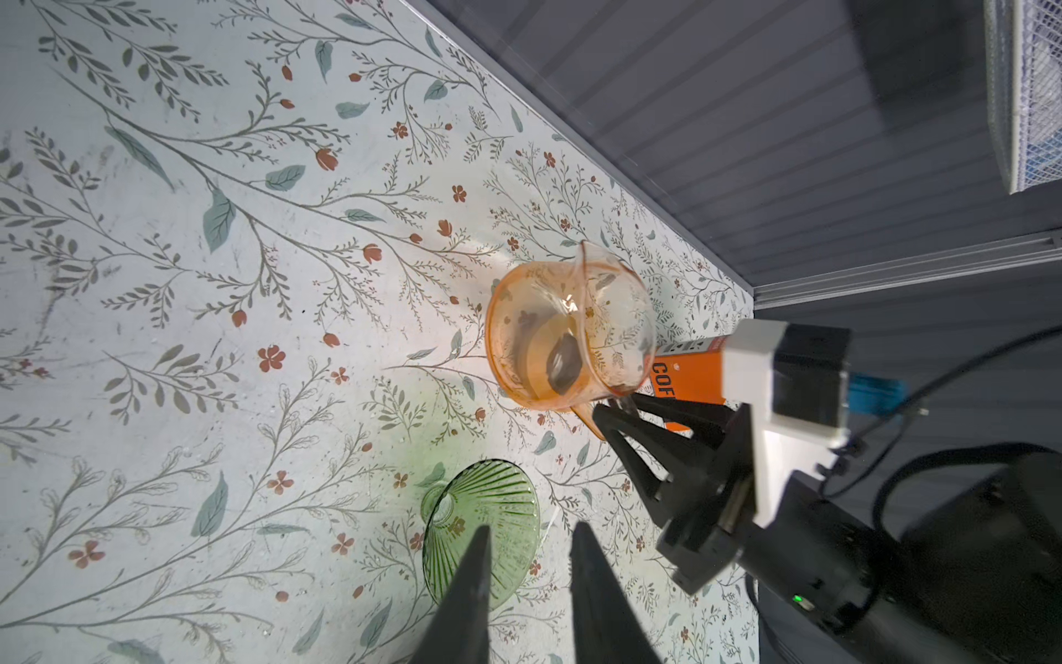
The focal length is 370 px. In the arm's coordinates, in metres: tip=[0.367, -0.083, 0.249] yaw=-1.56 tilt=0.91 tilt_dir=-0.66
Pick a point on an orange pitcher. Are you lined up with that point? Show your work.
Orange pitcher: at (569, 314)
Going straight down, the gripper lands at: (325, 462)
Gap right in the image: about 0.087 m
Gap up in the image: about 0.084 m
Image right, in the arm's axes = (cos(yaw), sin(yaw)) = (cos(-1.56), sin(-1.56)) = (0.011, -1.000)
Image up, in the arm's axes = (-sin(yaw), cos(yaw)) = (1.000, 0.011)
Move = gap right * image right + gap up * image up = 0.087 * (0.011, -1.000) + 0.084 * (1.000, 0.011) = (0.085, -0.086) m
New position = tip + move = (0.367, -0.083) + (0.085, -0.086) = (0.452, -0.169) m
Length of the move = sqrt(0.085^2 + (-0.086)^2) = 0.121 m
Lined up (within 0.02 m)? 0.121 >= 0.02, so no
